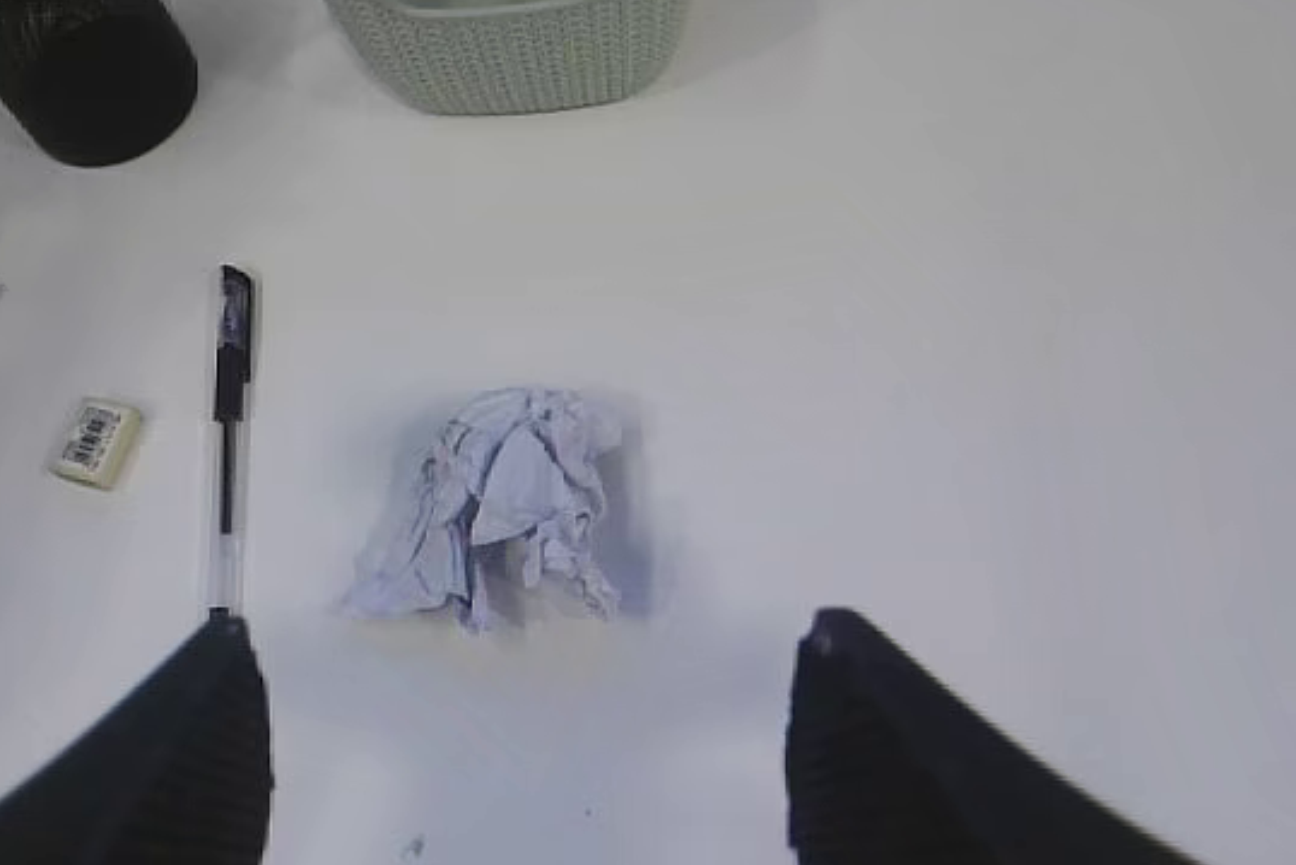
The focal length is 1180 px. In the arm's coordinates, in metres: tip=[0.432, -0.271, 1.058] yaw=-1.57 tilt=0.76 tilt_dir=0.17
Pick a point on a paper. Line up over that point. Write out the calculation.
Paper: pixel (507, 475)
Where the gripper would land: (638, 750)
Offset right in the image ≈ -0.038 m
Offset up in the image ≈ 0.086 m
Image right, in the arm's axes = (cos(yaw), sin(yaw)) = (cos(-1.57), sin(-1.57)) = (0.001, -1.000)
Image up, in the arm's axes = (-sin(yaw), cos(yaw)) = (1.000, 0.001)
Move = offset right × image right + offset up × image up = -0.038 × (0.001, -1.000) + 0.086 × (1.000, 0.001) = (0.086, 0.038) m
New position = tip + move = (0.432, -0.271) + (0.086, 0.038) = (0.518, -0.233) m
Length of the move = √(0.086² + 0.038²) = 0.094 m
Lined up already (within 0.02 m)? 0.094 ≥ 0.02, so no
